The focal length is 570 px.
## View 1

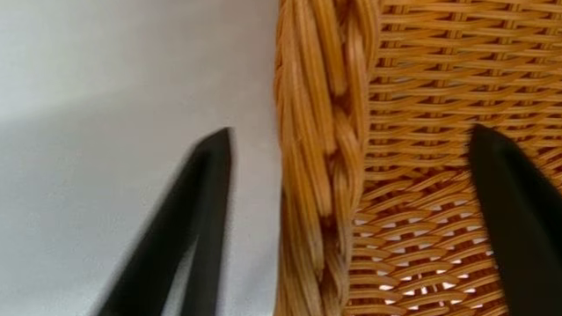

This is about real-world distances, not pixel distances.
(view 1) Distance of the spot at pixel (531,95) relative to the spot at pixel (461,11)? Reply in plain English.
About 2.1 in, straight-line.

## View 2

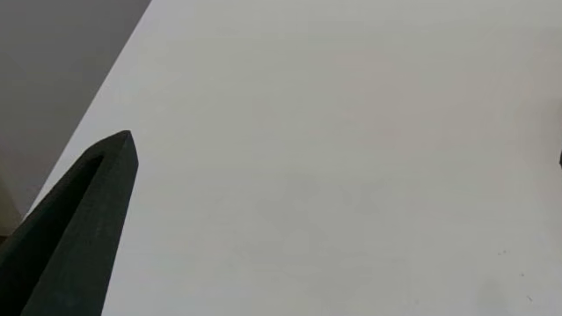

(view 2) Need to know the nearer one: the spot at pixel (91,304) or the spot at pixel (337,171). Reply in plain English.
Should be the spot at pixel (91,304).

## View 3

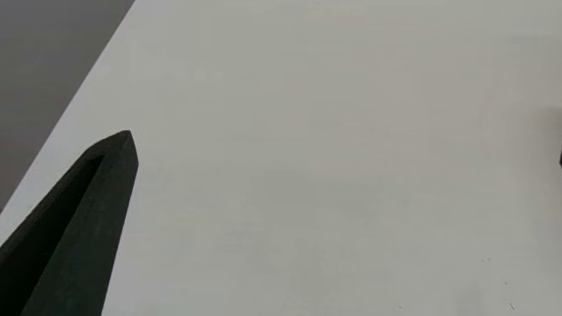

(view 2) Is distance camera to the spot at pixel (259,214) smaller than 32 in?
Yep

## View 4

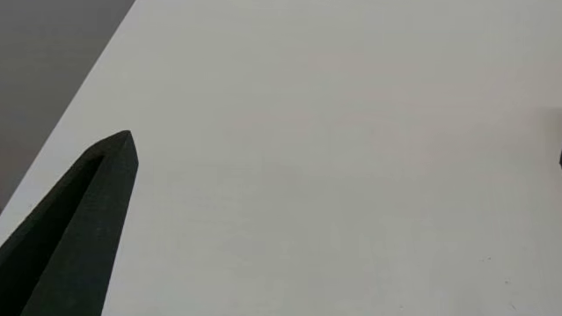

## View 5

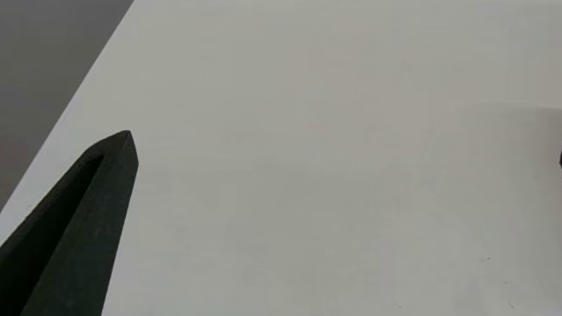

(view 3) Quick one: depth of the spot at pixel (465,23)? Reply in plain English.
I'd estimate 22.9 in.

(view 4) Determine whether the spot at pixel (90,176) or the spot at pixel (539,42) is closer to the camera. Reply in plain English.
The nearer one is the spot at pixel (90,176).

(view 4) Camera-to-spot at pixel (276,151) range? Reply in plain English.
Its depth is about 16.7 in.

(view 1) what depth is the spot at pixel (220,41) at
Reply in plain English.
Roughly 6.8 in from the viewpoint.

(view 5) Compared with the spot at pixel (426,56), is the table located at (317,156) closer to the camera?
Yep

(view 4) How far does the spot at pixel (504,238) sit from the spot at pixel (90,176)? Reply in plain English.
About 12.7 in apart.

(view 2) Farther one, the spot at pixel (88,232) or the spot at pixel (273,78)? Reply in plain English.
The spot at pixel (273,78) is deeper.

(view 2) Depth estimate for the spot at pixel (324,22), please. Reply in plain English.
The spot at pixel (324,22) sits about 22.5 in away.

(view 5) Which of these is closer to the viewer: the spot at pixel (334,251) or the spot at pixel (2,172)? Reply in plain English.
The spot at pixel (334,251) is closest.

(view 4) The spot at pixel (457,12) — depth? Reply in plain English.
Roughly 23.5 in.

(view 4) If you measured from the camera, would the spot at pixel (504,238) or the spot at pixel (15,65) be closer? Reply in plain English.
The spot at pixel (504,238).

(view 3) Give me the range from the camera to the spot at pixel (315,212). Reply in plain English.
Around 15.0 in.

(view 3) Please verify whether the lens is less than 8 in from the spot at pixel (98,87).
Nope

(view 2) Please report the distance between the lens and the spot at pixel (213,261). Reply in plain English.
It's 13.9 in away.

